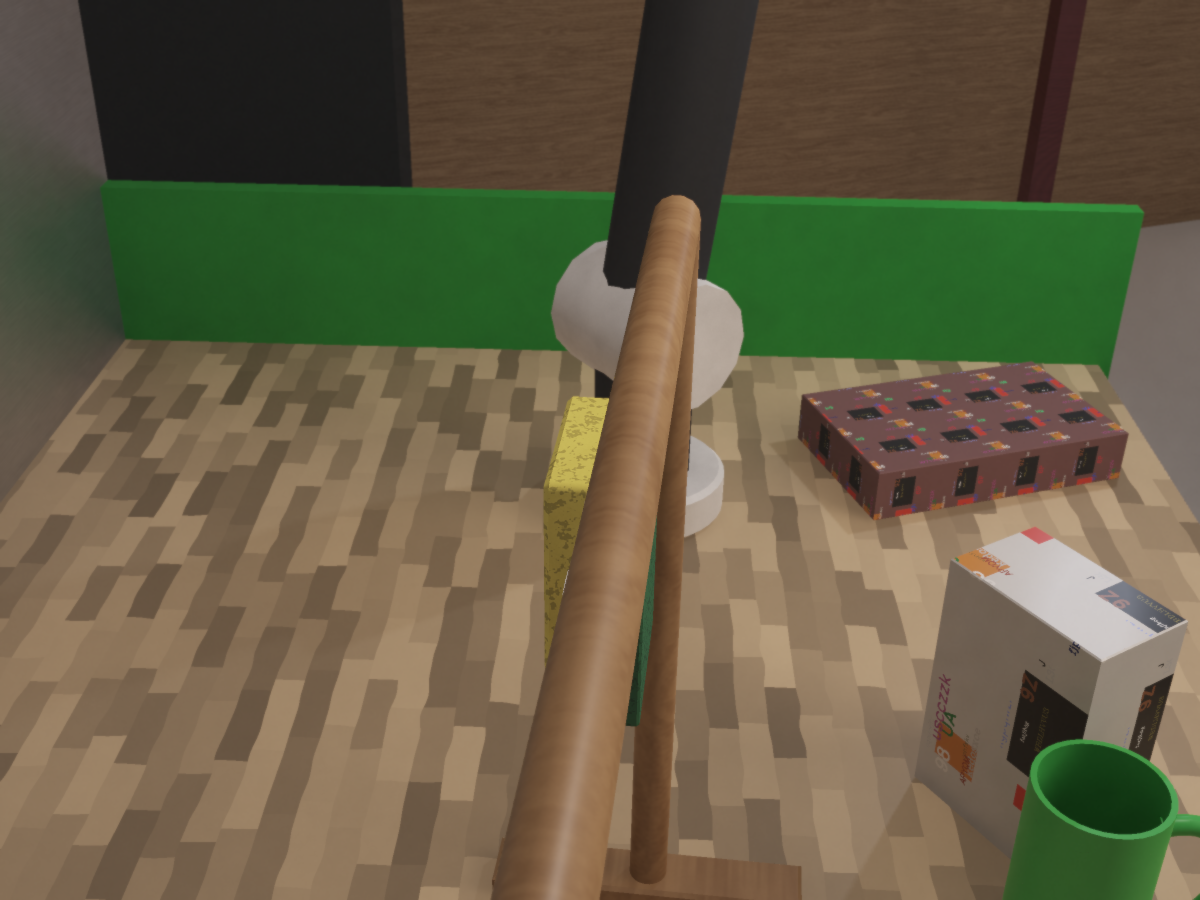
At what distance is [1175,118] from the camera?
12.932ft

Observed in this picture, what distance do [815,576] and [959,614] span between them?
250mm

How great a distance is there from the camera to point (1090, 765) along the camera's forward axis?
686 mm

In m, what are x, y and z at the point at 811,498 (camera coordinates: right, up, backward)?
(0.163, -0.037, -1.080)

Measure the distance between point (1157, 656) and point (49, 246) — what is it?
34.97 inches

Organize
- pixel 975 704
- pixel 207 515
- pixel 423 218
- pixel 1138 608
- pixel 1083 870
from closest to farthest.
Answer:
pixel 1083 870, pixel 1138 608, pixel 975 704, pixel 207 515, pixel 423 218

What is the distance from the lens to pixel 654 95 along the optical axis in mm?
903

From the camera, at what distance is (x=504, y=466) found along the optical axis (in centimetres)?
111.5

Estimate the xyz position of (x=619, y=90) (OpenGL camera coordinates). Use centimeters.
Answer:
(4.6, 84.8, -329.4)

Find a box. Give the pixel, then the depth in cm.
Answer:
(1037, 673), 70.2 cm

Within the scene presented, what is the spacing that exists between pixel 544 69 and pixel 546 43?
2.31 inches

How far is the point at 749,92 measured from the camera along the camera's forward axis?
3.420m

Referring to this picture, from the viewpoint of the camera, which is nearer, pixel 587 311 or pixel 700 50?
pixel 700 50

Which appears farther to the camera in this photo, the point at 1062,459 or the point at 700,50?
the point at 1062,459

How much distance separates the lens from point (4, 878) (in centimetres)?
73.5

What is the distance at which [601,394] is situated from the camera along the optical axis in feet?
3.296

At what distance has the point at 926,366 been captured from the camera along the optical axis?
1285 millimetres

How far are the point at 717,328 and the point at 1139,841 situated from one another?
1.501ft
